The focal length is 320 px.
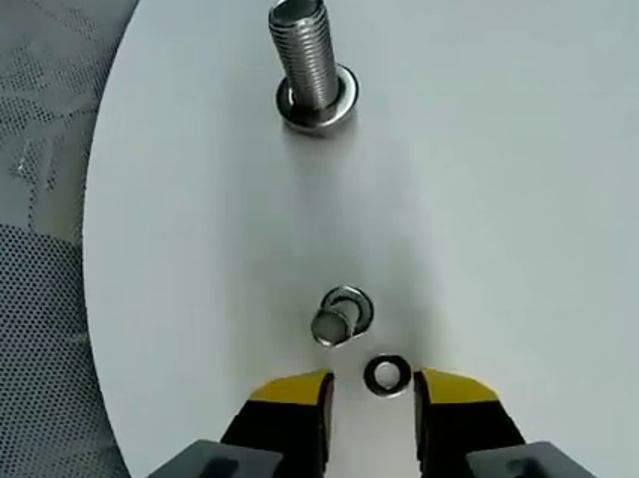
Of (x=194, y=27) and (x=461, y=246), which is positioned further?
(x=194, y=27)

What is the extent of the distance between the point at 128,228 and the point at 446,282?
0.164m

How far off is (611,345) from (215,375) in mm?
197

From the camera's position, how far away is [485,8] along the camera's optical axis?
0.143m

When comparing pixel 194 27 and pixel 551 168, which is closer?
pixel 551 168

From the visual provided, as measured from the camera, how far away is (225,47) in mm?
165

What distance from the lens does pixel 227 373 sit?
5.22 inches

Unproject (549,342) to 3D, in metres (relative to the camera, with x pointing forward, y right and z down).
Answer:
(0.110, 0.102, 0.048)

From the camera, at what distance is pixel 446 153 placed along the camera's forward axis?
132mm

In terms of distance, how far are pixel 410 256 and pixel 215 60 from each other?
15.9 centimetres

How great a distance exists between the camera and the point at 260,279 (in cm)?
13.7

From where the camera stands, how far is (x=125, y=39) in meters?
0.192

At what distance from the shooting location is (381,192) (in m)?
0.134

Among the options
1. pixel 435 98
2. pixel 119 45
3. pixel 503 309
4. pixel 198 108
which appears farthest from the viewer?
pixel 119 45

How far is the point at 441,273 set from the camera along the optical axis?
124mm

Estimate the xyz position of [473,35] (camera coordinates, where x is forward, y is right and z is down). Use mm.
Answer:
(141, 86, -120)

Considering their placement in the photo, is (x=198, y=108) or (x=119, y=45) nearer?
(x=198, y=108)

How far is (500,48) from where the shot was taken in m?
0.137

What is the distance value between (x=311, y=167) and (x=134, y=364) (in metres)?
0.141

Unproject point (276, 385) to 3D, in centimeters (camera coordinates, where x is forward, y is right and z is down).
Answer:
(9.4, -1.5, 4.7)

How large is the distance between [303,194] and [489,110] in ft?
0.331

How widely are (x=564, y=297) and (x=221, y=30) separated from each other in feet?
0.822

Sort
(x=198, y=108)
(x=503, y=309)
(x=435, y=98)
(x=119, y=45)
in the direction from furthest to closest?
(x=119, y=45) → (x=198, y=108) → (x=435, y=98) → (x=503, y=309)
